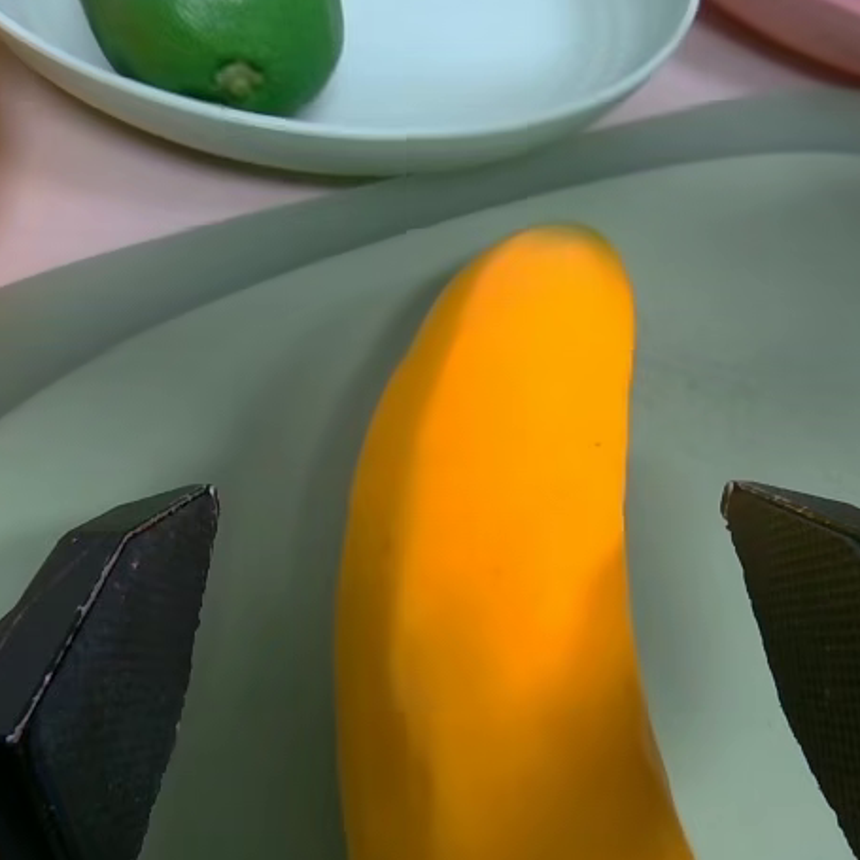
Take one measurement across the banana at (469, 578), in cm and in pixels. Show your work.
Real span ≈ 3.9 cm
Edge pixels: (339, 593), (627, 560)
Span in the image = √((627 − 339)² + (593 − 560)²) = 290 px
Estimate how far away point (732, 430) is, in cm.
15.0
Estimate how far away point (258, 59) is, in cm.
14.6
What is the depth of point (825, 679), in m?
0.079
